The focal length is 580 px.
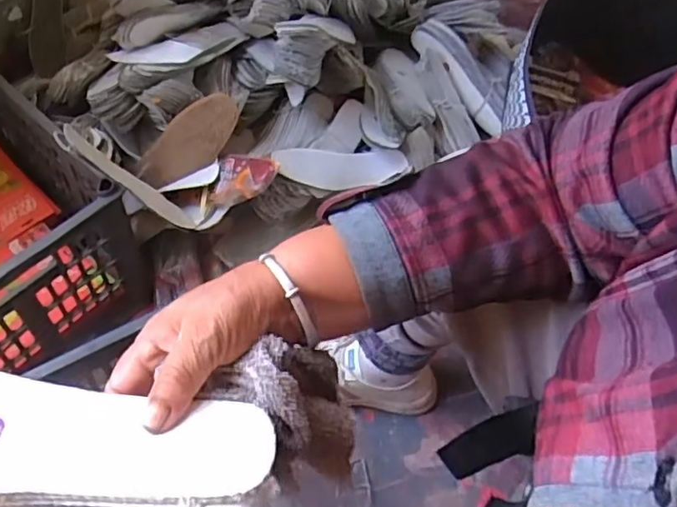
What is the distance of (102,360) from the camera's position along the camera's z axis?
602 mm

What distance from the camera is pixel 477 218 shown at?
368mm

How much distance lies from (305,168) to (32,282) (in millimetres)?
379

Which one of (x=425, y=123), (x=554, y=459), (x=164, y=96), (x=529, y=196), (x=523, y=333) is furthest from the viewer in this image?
(x=425, y=123)

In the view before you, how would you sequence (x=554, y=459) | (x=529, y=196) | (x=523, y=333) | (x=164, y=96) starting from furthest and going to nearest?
1. (x=164, y=96)
2. (x=523, y=333)
3. (x=529, y=196)
4. (x=554, y=459)

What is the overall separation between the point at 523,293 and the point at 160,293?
59.1 centimetres

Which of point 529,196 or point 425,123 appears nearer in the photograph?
point 529,196

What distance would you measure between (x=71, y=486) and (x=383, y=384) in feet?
1.83

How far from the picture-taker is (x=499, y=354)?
0.49 meters

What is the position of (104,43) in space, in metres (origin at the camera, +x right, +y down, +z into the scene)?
(-0.417, -0.374, 0.956)

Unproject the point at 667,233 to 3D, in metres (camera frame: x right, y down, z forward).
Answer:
(0.153, -0.012, 0.301)

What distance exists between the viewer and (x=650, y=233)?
314mm

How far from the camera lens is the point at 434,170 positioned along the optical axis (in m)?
0.39

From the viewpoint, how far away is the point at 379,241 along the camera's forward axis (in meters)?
0.36

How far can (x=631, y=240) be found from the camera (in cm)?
33.9

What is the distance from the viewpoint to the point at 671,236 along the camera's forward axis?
300mm

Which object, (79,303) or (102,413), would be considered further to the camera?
(79,303)

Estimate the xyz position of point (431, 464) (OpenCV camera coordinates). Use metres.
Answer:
(0.114, 0.270, 0.825)

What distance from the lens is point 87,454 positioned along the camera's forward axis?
280 millimetres

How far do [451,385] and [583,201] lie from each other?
0.58 metres

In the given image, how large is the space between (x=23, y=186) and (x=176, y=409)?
0.80 m

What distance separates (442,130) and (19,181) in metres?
0.71
